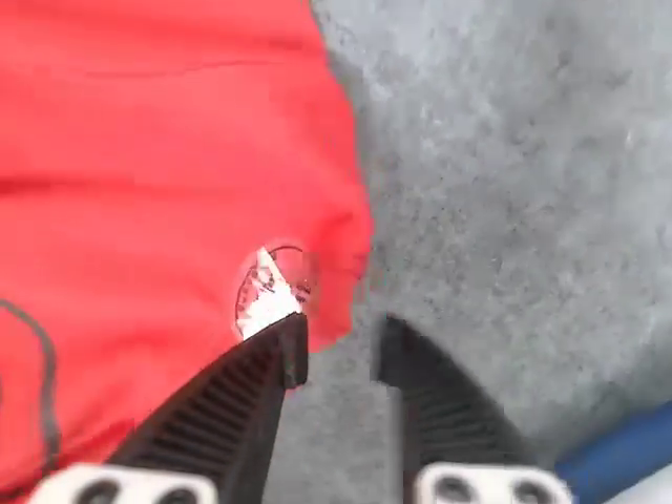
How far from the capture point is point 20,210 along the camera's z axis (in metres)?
0.13

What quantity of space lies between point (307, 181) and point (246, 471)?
0.08 m

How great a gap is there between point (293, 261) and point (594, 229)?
10.0 cm

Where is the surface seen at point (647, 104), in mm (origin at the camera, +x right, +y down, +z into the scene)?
(99, -45, 149)

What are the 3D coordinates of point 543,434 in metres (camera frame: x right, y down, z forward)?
(0.078, 0.068, 0.175)

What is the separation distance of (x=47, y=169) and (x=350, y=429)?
122 mm

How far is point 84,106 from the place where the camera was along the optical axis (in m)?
0.12

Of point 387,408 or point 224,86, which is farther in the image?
point 387,408

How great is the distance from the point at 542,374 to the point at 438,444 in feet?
0.33

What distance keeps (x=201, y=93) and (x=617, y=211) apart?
13.5 cm

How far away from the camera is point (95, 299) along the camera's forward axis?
0.439 feet

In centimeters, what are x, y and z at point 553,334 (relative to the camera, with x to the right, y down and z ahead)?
(7.7, 3.0, 16.5)

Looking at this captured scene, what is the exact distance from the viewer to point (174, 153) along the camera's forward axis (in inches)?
5.07

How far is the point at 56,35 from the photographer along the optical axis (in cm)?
12.4

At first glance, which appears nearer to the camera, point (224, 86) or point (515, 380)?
point (224, 86)

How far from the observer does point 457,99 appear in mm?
141

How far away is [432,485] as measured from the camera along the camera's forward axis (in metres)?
0.07

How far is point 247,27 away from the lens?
0.417 ft

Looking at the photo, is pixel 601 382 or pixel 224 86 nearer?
pixel 224 86

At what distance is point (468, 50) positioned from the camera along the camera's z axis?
0.14 m
